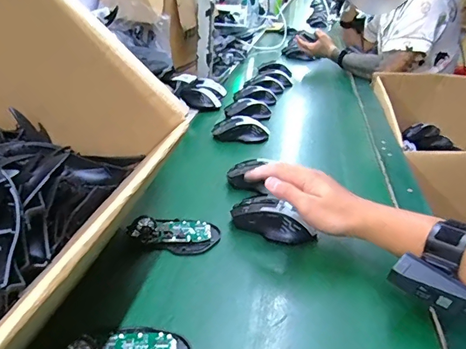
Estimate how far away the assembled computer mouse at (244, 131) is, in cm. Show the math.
Edges: (211, 130), (269, 134)
True size ≈ 12.0 cm
Size in the image = √((269 - 211)² + (134 - 130)²) = 58 px
Focal length ≈ 410 px
Distance = focal length · true size / size in the image = 410 · 12.0 / 58 = 84.8 cm
